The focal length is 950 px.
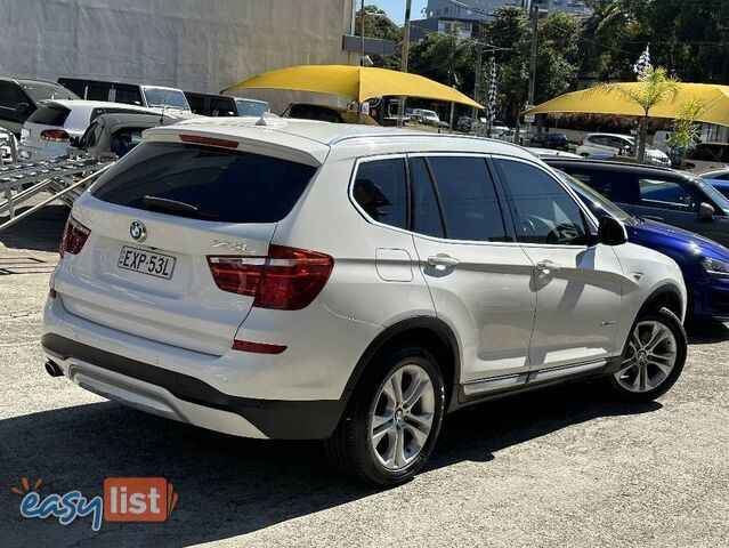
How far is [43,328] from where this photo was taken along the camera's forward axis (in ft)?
15.8

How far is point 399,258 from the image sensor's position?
15.1 feet

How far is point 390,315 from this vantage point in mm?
4469

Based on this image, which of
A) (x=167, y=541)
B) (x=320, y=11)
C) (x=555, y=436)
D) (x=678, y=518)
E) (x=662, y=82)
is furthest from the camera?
(x=320, y=11)

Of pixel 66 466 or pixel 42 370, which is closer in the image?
pixel 66 466

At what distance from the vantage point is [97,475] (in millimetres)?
4609

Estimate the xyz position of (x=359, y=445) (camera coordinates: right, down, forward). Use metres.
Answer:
(-0.02, 0.82, 4.53)

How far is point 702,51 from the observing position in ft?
170

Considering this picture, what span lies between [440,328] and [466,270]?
38 cm

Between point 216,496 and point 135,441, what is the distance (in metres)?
0.83

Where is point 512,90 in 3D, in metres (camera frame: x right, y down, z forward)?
(10.47, -12.93, 67.31)

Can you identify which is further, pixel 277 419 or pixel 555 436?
pixel 555 436

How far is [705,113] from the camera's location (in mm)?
21391

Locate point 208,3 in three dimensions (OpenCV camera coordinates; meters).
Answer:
(-5.19, -8.95, 31.62)

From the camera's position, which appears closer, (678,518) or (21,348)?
(678,518)

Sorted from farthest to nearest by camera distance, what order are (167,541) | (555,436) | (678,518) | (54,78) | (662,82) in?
(54,78) > (662,82) > (555,436) > (678,518) > (167,541)

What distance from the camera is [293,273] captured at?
4.14 metres

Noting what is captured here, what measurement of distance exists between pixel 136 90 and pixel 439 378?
18814 mm

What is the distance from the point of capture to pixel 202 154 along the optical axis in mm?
4656

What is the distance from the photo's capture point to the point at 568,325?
18.9 feet

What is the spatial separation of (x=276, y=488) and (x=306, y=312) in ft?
3.54

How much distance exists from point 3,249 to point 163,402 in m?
7.48

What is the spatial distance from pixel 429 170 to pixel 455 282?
2.10 feet
